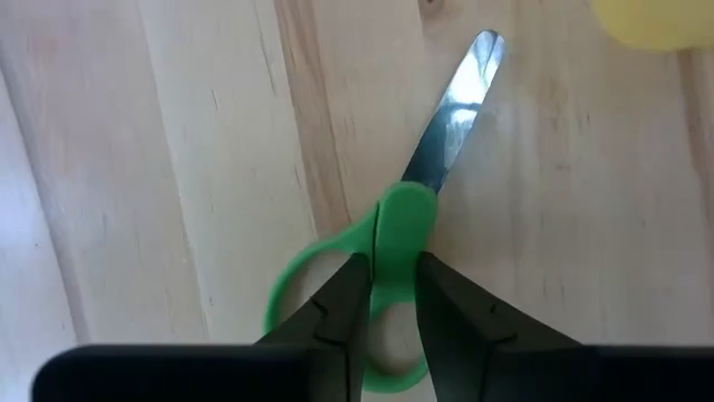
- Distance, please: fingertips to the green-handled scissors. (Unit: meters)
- 0.013 metres
